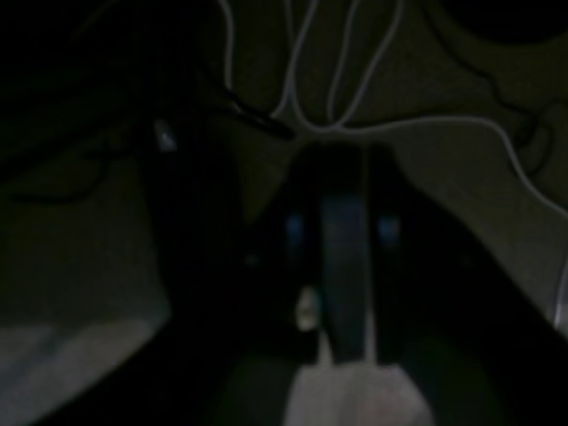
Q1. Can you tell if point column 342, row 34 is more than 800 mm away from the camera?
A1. no

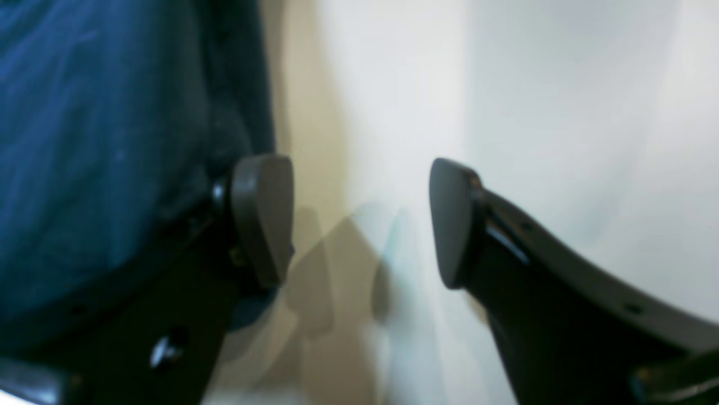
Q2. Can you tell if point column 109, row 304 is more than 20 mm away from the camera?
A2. yes

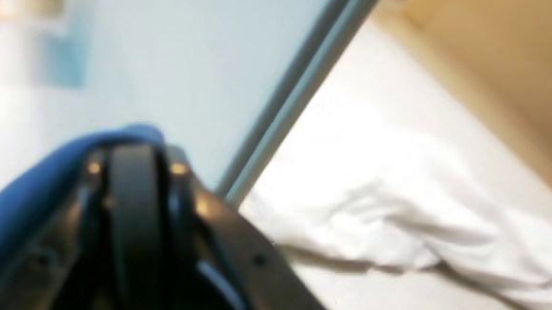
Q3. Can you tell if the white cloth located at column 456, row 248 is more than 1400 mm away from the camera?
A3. no

